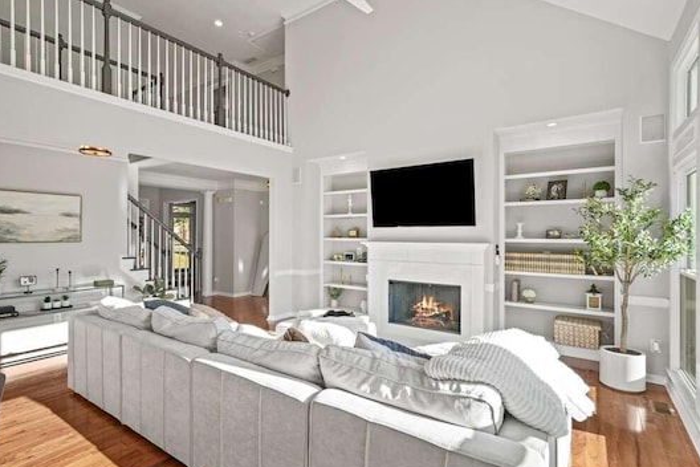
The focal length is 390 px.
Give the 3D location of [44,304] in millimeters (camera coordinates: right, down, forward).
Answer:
(-3777, 877, 4612)

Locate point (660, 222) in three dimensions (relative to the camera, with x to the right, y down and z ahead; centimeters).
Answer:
(279, -10, 361)

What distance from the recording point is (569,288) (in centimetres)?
437

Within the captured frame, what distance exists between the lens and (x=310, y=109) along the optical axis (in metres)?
6.13

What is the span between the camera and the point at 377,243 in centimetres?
528

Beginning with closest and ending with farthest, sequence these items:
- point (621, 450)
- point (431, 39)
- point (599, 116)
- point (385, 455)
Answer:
point (385, 455) → point (621, 450) → point (599, 116) → point (431, 39)

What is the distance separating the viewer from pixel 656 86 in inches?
145

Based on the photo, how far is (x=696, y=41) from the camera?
9.89ft

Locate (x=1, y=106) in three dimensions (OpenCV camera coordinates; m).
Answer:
(-2.90, -1.05, 3.12)

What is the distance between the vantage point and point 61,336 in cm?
466

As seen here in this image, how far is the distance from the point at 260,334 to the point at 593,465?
7.02ft

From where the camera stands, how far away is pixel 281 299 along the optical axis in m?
6.21

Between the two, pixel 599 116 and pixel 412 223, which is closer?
pixel 599 116

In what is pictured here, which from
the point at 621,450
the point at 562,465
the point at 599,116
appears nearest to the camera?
the point at 562,465

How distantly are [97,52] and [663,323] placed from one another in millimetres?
7811

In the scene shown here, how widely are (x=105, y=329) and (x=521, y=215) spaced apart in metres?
4.37

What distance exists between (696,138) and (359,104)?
379 centimetres

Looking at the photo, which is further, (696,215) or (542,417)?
(696,215)

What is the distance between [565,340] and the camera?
4261mm

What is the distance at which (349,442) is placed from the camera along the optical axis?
1.49 metres

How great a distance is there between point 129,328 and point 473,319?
357 centimetres

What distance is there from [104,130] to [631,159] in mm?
5175

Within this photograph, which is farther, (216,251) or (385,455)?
(216,251)
